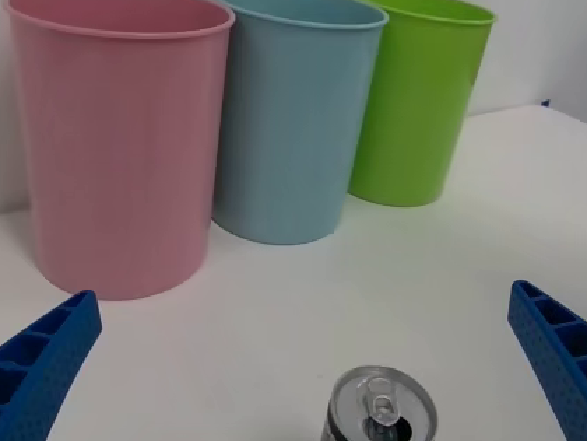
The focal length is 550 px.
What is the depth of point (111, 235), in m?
0.42
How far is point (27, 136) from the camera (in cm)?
40.1
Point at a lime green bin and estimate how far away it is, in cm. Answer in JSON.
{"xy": [426, 67], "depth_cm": 56.6}
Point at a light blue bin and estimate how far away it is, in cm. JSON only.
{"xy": [296, 83], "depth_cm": 46.7}
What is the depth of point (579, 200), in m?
0.71
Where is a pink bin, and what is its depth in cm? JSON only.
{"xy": [122, 118], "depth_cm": 37.4}
